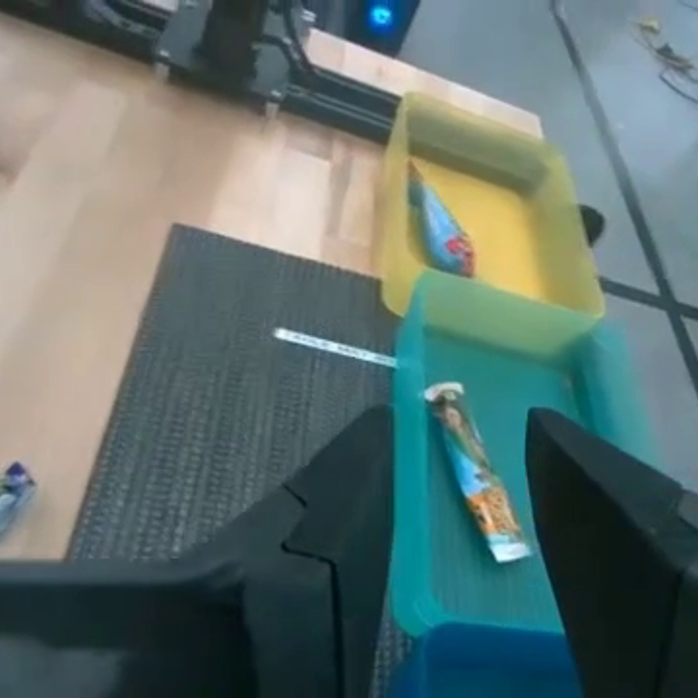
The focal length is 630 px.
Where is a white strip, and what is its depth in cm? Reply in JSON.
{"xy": [334, 348], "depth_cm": 48.6}
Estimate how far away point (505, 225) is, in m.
0.671
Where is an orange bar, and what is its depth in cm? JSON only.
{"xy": [472, 475], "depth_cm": 43.7}
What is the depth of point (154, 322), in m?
0.438
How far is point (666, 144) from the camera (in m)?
3.198
